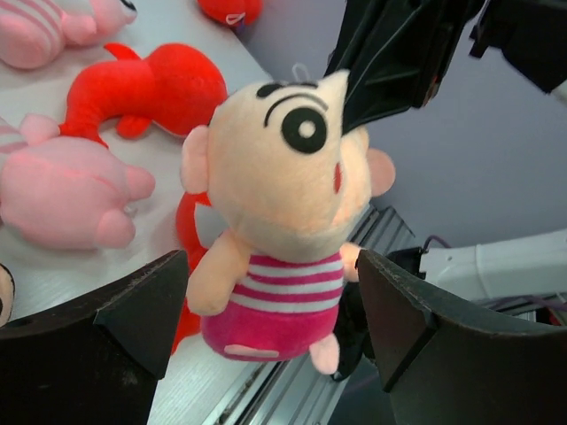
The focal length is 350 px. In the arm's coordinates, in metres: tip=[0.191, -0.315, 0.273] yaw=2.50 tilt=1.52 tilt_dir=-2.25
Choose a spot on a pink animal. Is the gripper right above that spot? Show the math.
Pink animal: pixel (67, 190)
Where the gripper would land: (226, 287)
Gap right in the picture ~ -0.092 m
Gap up in the picture ~ 0.120 m
Picture right, in the arm's axes = (cos(yaw), sin(yaw)) = (cos(2.50), sin(2.50)) = (-0.801, 0.598)
Picture up, in the arm's axes = (-sin(yaw), cos(yaw)) = (-0.598, -0.801)
Move = gap right * picture right + gap up * picture up = -0.092 * (-0.801, 0.598) + 0.120 * (-0.598, -0.801) = (0.002, -0.151) m
Target = tip + move = (0.191, -0.315) + (0.002, -0.151) = (0.193, -0.466) m
Length of the move = sqrt(0.002**2 + (-0.151)**2) = 0.151 m
Lined up (within 0.02 m)? 0.151 >= 0.02, so no
